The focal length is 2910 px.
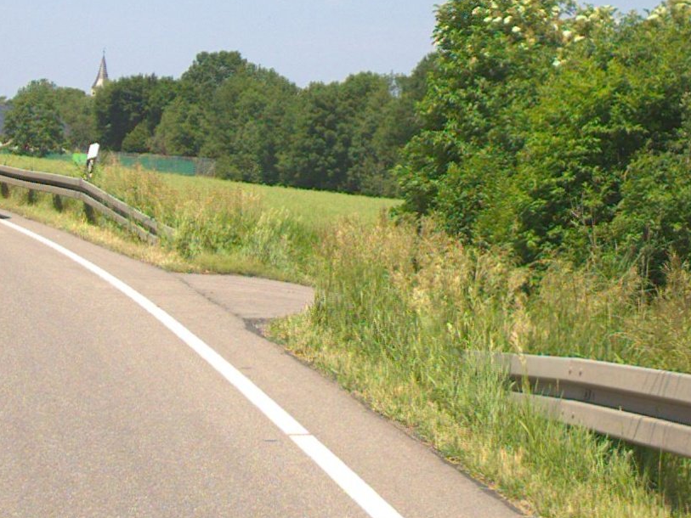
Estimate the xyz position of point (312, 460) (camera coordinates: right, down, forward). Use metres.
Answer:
(-0.15, 0.92, 13.49)

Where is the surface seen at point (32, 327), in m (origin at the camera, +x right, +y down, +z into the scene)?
(-2.34, 0.51, 21.71)

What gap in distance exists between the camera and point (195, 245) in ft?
107

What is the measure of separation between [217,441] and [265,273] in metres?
15.0

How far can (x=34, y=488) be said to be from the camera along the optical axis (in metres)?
12.4

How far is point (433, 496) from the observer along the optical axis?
12.3 metres

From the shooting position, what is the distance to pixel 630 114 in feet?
102

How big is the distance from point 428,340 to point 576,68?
1781 centimetres

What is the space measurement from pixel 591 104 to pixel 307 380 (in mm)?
14372

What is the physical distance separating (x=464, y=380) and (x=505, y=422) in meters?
1.00

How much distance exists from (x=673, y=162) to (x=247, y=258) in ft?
15.1

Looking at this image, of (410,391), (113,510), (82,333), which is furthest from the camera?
(82,333)

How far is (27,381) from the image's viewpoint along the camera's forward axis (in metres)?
17.3

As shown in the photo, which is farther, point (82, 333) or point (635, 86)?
point (635, 86)

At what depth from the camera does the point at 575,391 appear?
1249cm

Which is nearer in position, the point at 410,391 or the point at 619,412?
the point at 619,412

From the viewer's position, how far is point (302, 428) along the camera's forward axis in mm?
14845

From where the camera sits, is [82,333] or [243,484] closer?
[243,484]

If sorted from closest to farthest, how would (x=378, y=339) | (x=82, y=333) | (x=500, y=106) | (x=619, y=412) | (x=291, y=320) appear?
1. (x=619, y=412)
2. (x=378, y=339)
3. (x=82, y=333)
4. (x=291, y=320)
5. (x=500, y=106)

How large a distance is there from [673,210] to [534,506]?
17816 mm

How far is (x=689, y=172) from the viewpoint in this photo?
98.9 ft

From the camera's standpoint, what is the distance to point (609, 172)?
31.1m

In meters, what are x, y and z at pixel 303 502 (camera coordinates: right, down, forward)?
(-0.18, 1.00, 12.11)
